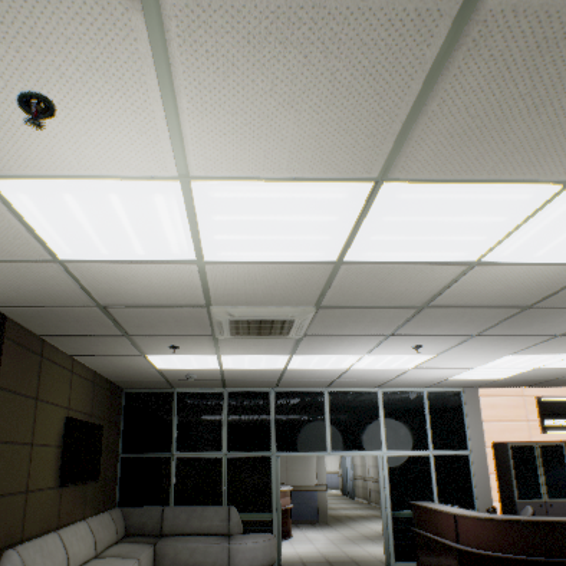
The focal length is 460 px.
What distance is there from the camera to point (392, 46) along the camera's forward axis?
68.5 inches

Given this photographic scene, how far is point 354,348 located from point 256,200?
3709mm

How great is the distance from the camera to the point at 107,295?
3859 millimetres

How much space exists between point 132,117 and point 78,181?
601mm

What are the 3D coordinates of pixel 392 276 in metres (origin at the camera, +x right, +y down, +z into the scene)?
(0.84, -0.02, 3.69)

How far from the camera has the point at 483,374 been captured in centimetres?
789

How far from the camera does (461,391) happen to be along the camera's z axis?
30.5 ft

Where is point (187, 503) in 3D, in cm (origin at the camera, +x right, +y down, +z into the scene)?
(-179, 412, 800)

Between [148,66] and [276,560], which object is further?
[276,560]

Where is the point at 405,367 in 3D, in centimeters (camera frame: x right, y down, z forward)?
(188, 134, 715)

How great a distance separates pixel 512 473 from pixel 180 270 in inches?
304

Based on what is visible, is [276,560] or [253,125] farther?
[276,560]

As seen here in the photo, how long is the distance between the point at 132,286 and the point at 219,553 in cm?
548

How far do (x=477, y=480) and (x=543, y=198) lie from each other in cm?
763

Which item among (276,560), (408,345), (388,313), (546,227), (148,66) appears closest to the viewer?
(148,66)

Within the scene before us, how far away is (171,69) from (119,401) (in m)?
7.78

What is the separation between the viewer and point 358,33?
5.52 feet

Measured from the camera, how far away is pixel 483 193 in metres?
2.63

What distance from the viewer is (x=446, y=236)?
308 cm

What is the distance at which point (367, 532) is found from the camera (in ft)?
38.7

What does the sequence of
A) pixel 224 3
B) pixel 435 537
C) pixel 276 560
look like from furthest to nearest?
pixel 276 560, pixel 435 537, pixel 224 3

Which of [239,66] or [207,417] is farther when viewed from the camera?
[207,417]

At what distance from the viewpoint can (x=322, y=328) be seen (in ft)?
16.4
